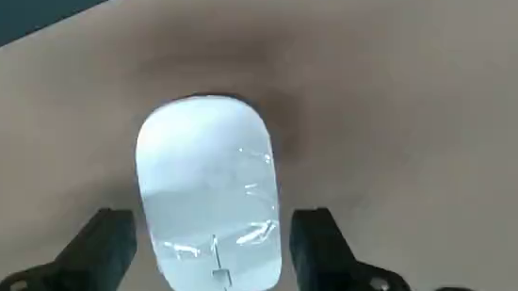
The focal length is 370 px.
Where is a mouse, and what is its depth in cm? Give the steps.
Position in the image: (205, 173)
Opposite edges: (143, 207), (276, 187)
Size in pixels = √((276 − 143)² + (207 − 187)²) = 134 px
Actual size ≈ 5.9 cm
Depth = focal length × actual size ÷ size in pixels = 370 × 5.9 ÷ 134 = 16.3 cm
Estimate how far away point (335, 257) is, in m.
0.104
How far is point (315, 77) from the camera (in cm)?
15.6
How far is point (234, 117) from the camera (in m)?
0.144
